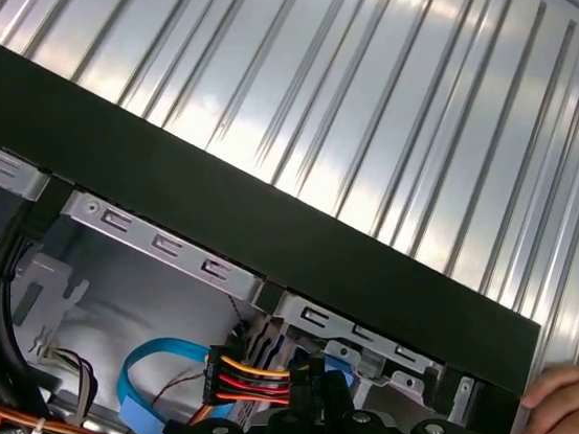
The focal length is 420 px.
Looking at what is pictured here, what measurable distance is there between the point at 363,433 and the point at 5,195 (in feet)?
0.591

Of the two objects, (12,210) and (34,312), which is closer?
(12,210)

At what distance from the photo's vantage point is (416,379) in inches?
7.58

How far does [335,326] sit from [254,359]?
0.318 ft

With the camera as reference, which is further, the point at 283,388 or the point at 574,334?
the point at 574,334

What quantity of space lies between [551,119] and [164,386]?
44.7 centimetres

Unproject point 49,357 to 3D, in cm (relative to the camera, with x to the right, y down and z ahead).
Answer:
(-15.7, 9.2, 27.1)

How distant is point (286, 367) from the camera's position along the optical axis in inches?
7.69

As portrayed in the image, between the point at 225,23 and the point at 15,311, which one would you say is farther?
the point at 225,23

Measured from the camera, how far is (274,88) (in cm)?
36.7

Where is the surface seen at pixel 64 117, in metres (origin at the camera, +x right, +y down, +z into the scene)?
(-0.089, -0.039, 0.163)

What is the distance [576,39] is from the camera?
0.442 metres

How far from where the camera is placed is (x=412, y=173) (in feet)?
1.260

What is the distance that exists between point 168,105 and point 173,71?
30mm

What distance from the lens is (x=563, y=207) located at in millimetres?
411

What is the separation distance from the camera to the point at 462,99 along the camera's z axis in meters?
0.405

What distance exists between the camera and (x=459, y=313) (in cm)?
18.5

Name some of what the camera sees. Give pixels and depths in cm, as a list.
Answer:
- blue ribbon (175, 346): 21.1 cm
